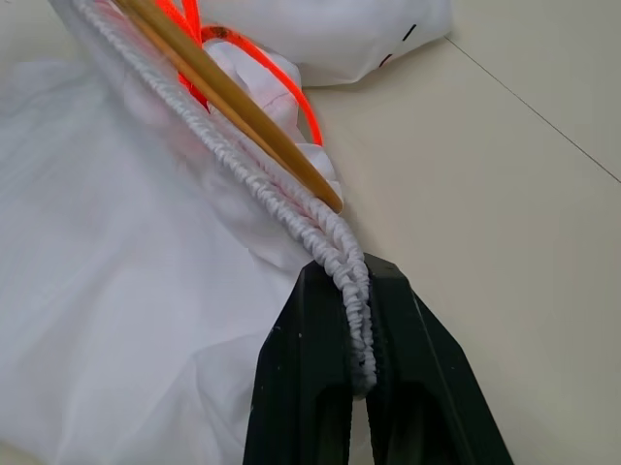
> From this vantage point, how far off is the tan rod near (227,91)? [cm]
It may not be in the frame, in which case answer "N/A".
9.2 centimetres
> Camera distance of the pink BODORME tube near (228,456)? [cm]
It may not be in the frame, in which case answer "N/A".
N/A
